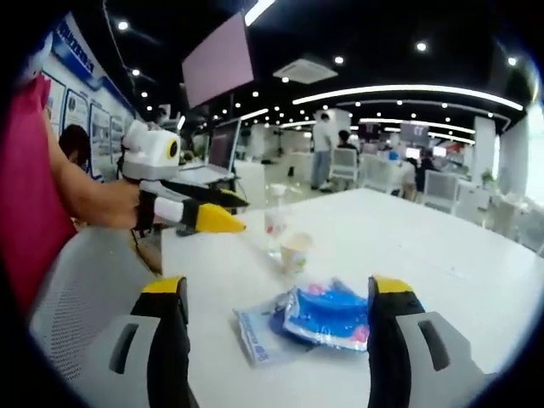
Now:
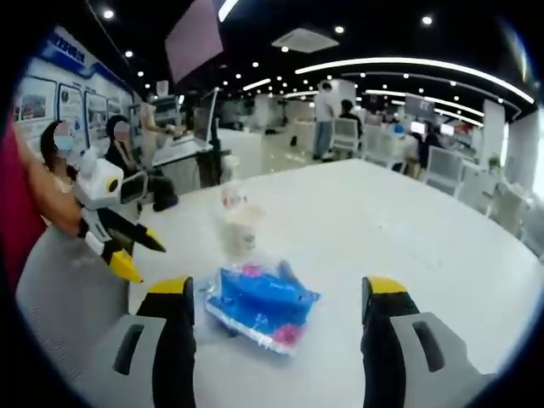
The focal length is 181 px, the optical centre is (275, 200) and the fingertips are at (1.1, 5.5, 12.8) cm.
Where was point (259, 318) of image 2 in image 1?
[337, 326]
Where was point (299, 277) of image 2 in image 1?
[354, 289]
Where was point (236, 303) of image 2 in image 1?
[313, 318]
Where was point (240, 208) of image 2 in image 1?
[288, 235]
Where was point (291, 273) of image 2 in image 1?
[345, 288]
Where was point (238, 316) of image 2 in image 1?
[317, 329]
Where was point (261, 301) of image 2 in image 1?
[333, 311]
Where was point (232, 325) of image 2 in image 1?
[314, 337]
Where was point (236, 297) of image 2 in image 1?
[311, 313]
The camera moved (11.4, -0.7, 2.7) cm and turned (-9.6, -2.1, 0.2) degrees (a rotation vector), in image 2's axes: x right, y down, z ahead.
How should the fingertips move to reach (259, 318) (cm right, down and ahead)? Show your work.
In image 1: (337, 326)
Lens distortion: too large to triangulate
Depth: about 19.0 cm
Right of the camera: about -2.0 cm
Down from the camera: about 14.7 cm
Offset = (right, down, depth) - fingertips = (-2.0, 14.7, 19.0) - (1.1, 5.5, 12.8) = (-3.1, 9.2, 6.2) cm
Would the fingertips close on that exact spot? no
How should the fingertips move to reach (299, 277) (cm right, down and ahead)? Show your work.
In image 1: (354, 289)
Lens distortion: too large to triangulate
Depth: about 29.9 cm
Right of the camera: about 4.3 cm
Down from the camera: about 13.6 cm
Offset = (right, down, depth) - fingertips = (4.3, 13.6, 29.9) - (1.1, 5.5, 12.8) = (3.2, 8.1, 17.1) cm
Would the fingertips close on that exact spot? no
